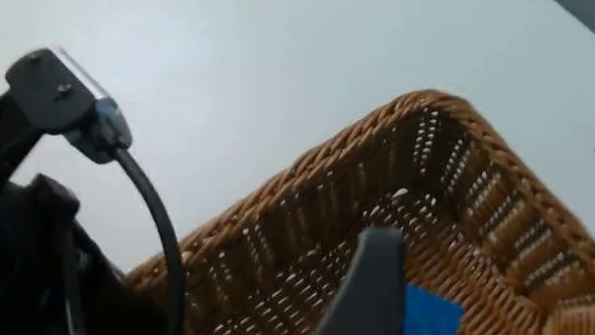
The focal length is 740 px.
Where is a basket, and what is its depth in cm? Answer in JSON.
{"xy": [493, 194], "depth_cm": 49.9}
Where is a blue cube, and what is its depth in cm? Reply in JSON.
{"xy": [426, 317], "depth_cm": 37.2}
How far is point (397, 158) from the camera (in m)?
0.527
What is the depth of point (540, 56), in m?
0.671
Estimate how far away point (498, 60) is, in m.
0.665
